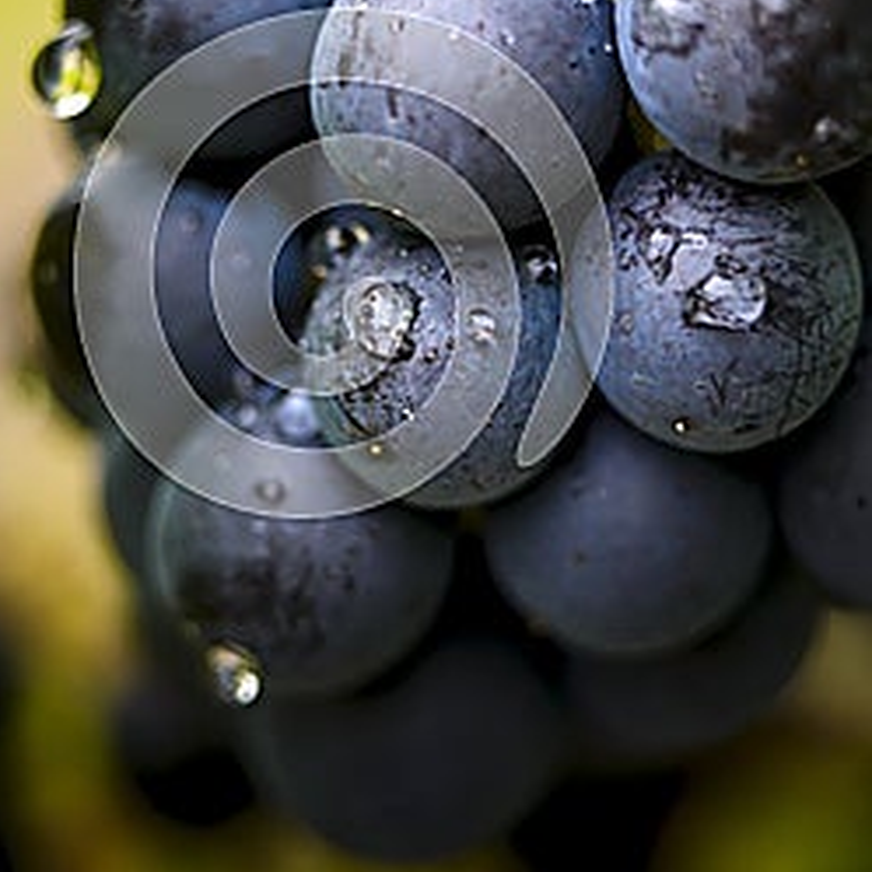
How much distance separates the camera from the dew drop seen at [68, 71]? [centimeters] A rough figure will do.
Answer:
14 cm.
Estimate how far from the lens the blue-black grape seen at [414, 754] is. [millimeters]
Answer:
Roughly 156 mm.
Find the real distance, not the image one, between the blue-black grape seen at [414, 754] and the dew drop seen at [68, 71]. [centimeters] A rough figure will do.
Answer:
They're about 4 cm apart.
